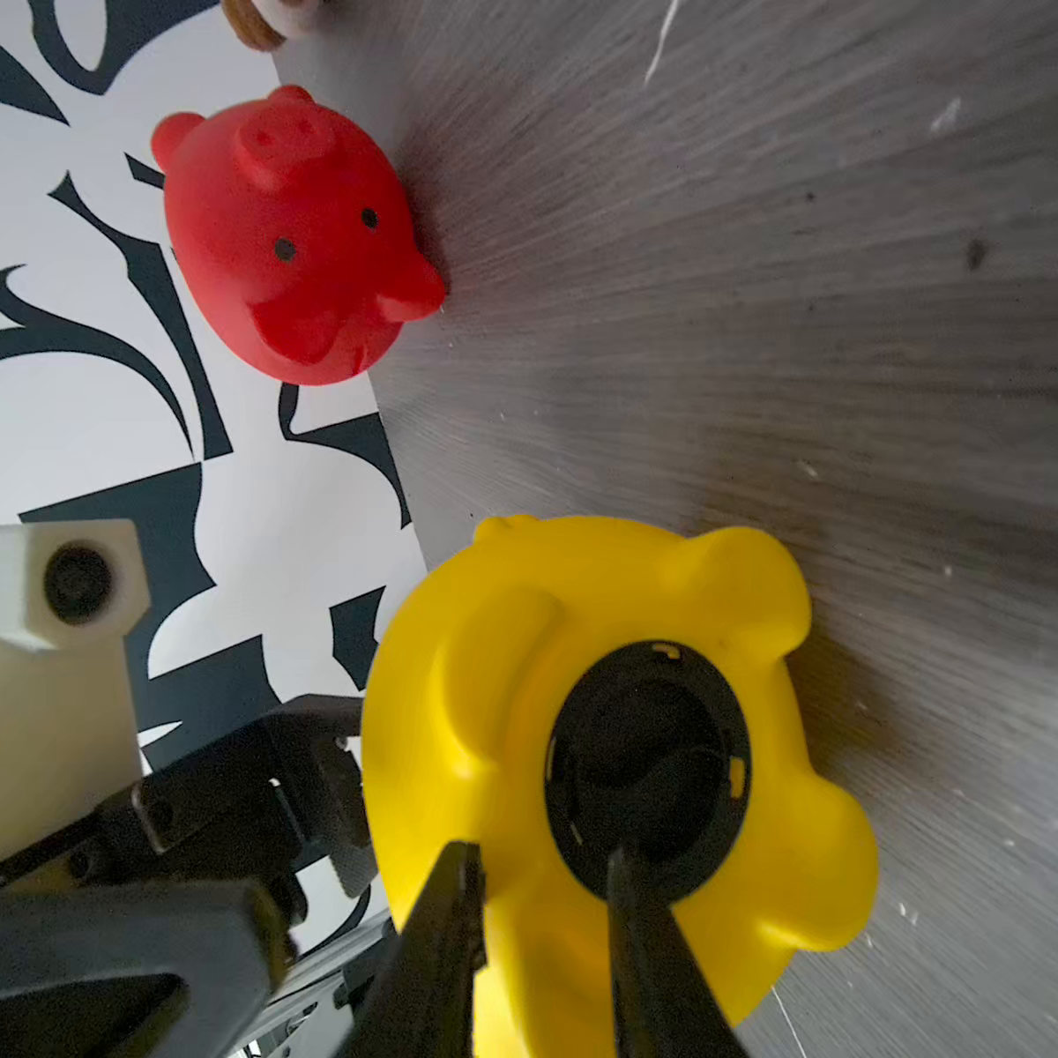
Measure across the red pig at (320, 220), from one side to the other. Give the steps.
Actual span ≈ 9.6 cm
Opposite edges: (185, 277), (401, 187)
Apparent span = √((401 - 185)² + (277 - 187)²) = 234 px
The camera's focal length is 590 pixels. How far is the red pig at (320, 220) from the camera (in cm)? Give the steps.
Depth = focal length × actual span / apparent span = 590 × 9.6 / 234 = 24.2 cm
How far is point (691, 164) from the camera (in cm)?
12.1
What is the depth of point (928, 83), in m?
0.080
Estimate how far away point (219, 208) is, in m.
0.228
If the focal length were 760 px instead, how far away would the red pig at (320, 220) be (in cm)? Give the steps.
Depth = focal length × actual span / apparent span = 760 × 9.6 / 234 = 31.2 cm
